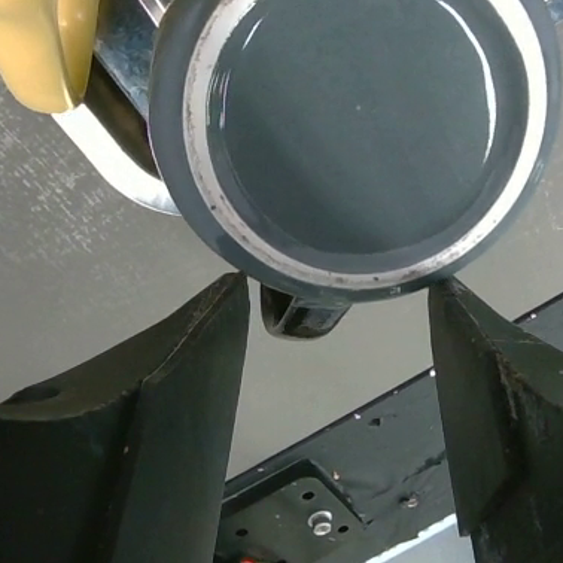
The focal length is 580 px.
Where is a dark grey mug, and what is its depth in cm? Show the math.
Pixel: (356, 84)
Endpoints: (166, 180), (544, 4)
Size in pixels = sqrt((544 - 166)^2 + (180 - 4)^2) = 417 px
True size: about 7.6 cm
Distance from the camera = focal length * true size / size in pixels = 580 * 7.6 / 417 = 10.6 cm
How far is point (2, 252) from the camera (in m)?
0.204
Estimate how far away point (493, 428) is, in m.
0.084
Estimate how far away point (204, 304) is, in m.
0.120
